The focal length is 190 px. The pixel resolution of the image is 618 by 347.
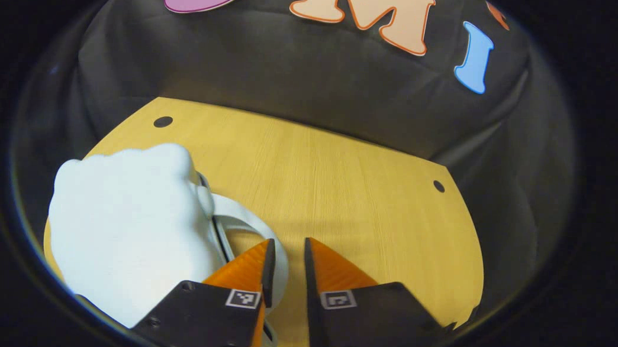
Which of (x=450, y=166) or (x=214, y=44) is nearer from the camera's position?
(x=214, y=44)

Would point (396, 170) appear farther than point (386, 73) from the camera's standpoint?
Yes

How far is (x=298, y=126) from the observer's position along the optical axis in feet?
1.674

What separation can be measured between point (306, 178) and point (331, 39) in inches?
13.61

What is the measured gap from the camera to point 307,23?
276 mm

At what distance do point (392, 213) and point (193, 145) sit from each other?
46.3 cm

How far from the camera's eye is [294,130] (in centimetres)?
49.2

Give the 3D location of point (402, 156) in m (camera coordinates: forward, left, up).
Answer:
(0.559, -0.303, 0.059)

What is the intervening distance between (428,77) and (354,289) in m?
0.520

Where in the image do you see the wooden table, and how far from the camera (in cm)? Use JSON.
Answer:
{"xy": [341, 185], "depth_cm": 38.9}

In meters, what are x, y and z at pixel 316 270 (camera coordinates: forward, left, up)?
(0.104, -0.006, -0.069)

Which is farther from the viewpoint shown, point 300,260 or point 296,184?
point 296,184

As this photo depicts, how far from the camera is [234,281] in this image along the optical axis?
8.1 centimetres

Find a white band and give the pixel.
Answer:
(245, 221)

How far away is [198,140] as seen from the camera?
37.2cm

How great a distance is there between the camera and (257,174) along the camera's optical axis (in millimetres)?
348

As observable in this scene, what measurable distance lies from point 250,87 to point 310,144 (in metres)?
0.227

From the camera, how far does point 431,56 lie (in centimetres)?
30.3

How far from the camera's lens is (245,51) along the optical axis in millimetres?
329
